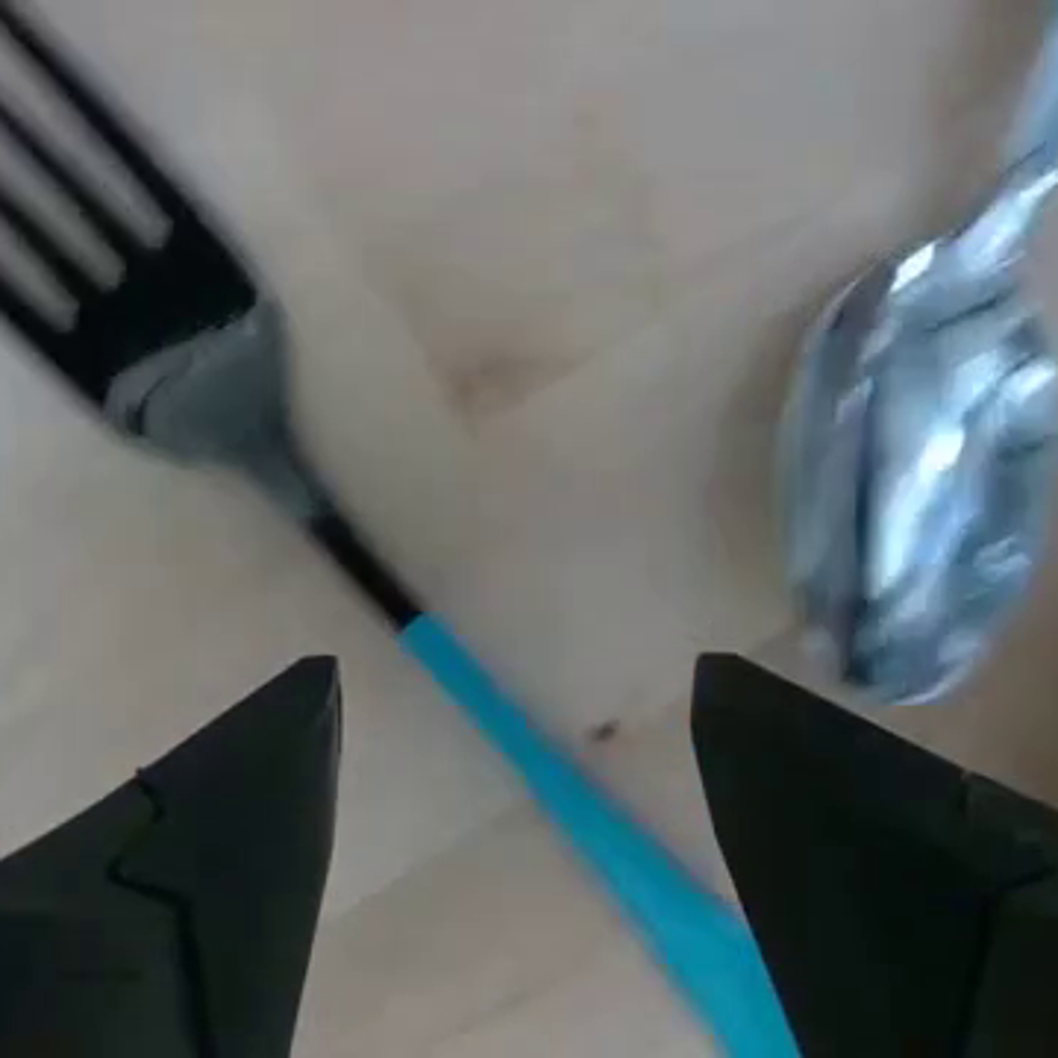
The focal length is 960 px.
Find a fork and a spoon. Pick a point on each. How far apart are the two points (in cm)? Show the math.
Fork: at (124, 280), depth ~ 10.9 cm
Spoon: at (924, 501), depth ~ 11.4 cm
Gap across the image ~ 9.8 cm
Depth gap = 11.4 - 10.9 = 0.5 cm
Straight-line distance = sqrt(gap across the image**2 + depth gap**2) = sqrt(9.8**2 + 0.5**2) = 9.8 cm
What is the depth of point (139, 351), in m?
0.11
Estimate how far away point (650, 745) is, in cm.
12.9
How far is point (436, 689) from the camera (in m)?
0.12
